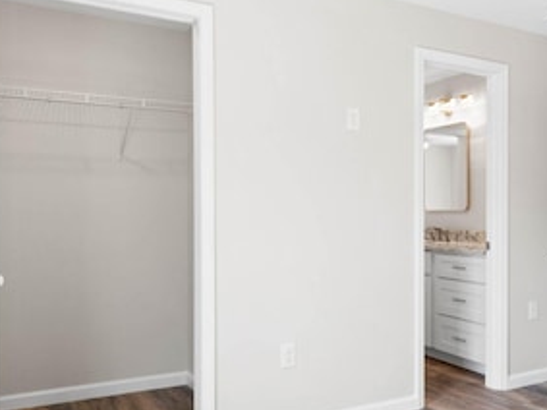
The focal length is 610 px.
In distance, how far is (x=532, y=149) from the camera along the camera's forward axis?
3909mm

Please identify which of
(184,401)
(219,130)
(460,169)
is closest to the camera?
(219,130)

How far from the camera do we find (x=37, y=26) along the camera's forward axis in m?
3.96

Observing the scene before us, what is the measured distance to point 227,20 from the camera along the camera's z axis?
3.06 metres

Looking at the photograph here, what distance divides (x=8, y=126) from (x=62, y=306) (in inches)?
44.4

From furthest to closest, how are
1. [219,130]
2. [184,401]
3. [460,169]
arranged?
[460,169], [184,401], [219,130]

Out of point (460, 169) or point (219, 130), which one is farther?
point (460, 169)

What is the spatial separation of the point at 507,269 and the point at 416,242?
29.5 inches

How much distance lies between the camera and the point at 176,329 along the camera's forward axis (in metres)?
4.29

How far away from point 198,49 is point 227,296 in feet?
3.97

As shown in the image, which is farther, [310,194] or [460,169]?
[460,169]

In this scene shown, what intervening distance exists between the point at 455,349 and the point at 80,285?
2.62 metres

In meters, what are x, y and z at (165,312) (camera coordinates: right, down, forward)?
(-0.70, 0.72, 4.27)

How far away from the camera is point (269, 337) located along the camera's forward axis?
3.15 metres

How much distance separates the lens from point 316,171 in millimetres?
3261

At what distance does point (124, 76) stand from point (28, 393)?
80.3 inches

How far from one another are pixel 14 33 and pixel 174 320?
2022 mm

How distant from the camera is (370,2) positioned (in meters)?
3.40

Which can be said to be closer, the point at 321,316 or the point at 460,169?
the point at 321,316

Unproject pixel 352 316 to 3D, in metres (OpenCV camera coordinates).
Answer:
(0.45, 0.62, 3.36)

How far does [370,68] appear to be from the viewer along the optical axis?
3.40 metres

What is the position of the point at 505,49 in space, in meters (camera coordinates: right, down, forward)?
(1.53, -1.03, 3.82)

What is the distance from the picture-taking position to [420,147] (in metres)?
3.51
